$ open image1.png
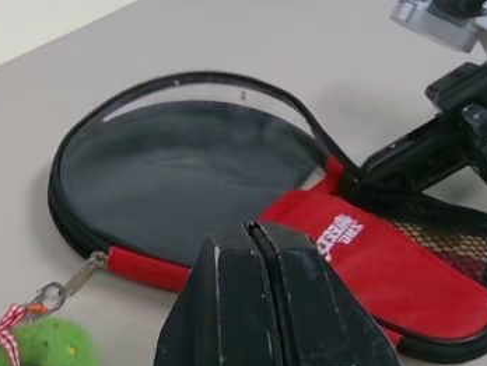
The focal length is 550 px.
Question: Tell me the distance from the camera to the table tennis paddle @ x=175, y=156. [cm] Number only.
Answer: 35.1

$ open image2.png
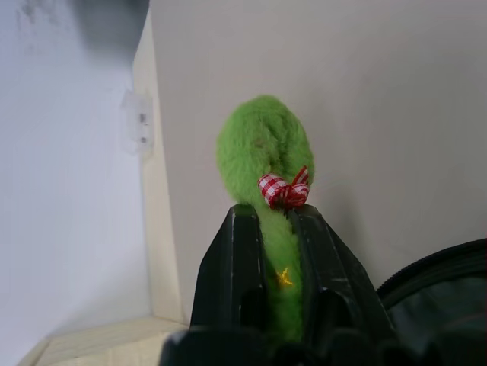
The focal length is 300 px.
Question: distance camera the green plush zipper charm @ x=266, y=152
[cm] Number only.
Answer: 9.5

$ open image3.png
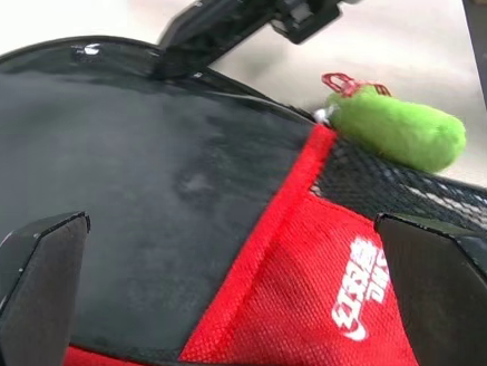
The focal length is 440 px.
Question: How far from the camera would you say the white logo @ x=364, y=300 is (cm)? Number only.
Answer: 15.1

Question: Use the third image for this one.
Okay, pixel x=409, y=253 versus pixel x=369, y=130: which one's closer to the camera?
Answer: pixel x=409, y=253

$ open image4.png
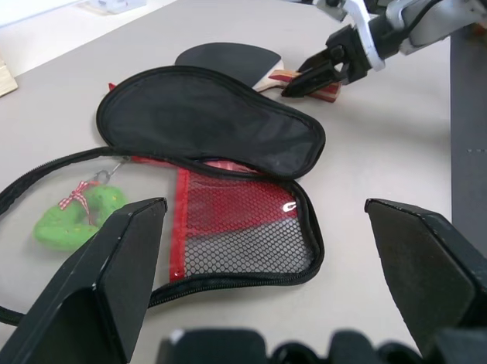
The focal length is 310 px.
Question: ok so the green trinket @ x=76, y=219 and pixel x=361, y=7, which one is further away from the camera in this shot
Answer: pixel x=361, y=7

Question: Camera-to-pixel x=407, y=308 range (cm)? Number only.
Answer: 7.9

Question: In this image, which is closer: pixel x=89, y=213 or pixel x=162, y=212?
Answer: pixel x=162, y=212

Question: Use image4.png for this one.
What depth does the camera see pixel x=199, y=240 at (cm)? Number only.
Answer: 23.9

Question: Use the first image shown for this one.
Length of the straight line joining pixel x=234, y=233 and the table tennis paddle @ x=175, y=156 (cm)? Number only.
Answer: 27.2

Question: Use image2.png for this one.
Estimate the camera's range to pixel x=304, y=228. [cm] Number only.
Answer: 7.5

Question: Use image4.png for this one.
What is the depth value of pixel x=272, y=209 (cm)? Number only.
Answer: 26.6

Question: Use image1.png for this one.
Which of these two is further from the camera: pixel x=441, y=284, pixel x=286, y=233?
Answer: pixel x=441, y=284

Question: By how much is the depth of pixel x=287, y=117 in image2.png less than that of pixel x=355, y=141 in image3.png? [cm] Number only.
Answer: 11.6

